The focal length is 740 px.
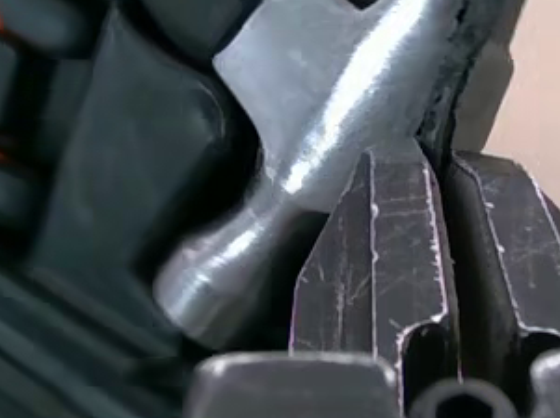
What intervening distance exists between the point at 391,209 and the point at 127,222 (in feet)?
0.146

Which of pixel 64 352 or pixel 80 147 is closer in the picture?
pixel 80 147

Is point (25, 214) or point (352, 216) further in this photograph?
point (25, 214)

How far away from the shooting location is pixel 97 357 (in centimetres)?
11.9

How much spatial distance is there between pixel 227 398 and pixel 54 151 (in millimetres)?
79

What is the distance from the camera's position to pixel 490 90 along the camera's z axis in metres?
0.092

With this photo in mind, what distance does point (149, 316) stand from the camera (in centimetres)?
10.5

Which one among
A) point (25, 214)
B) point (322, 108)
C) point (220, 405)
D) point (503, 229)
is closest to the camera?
point (220, 405)

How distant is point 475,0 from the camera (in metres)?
0.084

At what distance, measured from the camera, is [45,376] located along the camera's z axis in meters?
0.142

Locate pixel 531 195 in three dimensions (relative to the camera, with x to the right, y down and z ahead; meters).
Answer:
(0.025, -0.001, 0.070)

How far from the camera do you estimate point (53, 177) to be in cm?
11.1

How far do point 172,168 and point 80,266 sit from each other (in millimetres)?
22

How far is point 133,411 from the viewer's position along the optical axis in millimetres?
139

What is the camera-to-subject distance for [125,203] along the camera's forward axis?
101 mm

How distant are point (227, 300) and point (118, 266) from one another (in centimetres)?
1.7

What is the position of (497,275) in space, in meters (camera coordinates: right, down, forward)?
(0.018, 0.006, 0.061)

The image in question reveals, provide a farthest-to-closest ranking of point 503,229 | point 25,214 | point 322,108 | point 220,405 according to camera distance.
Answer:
1. point 25,214
2. point 322,108
3. point 503,229
4. point 220,405

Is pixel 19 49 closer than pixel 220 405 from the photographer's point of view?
No

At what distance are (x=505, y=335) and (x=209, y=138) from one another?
1.93 inches

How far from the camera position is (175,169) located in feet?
0.318

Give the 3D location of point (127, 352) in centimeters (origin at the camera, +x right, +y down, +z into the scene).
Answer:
(-2.1, 2.0, 11.0)

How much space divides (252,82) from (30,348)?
0.069 metres
